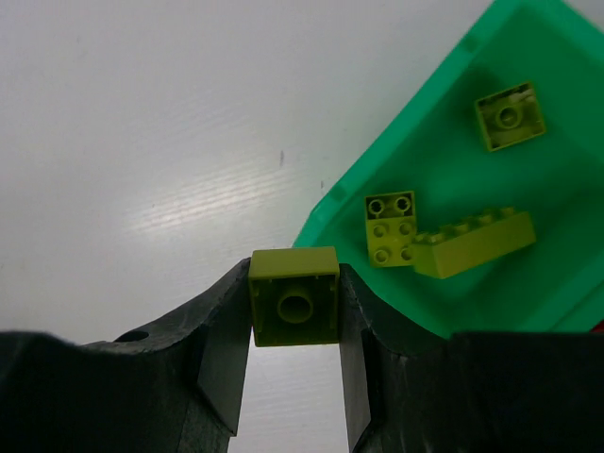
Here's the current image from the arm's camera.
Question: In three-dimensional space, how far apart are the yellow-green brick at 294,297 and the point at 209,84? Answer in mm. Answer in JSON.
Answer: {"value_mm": 197}

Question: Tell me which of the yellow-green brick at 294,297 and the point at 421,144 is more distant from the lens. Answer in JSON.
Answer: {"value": "point at 421,144"}

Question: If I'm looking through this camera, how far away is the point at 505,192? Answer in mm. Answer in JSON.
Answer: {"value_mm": 236}

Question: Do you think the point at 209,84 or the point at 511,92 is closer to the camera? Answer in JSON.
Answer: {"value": "point at 511,92"}

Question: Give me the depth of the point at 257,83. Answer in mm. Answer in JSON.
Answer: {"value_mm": 260}

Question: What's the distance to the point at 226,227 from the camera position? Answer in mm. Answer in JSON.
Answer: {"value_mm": 278}

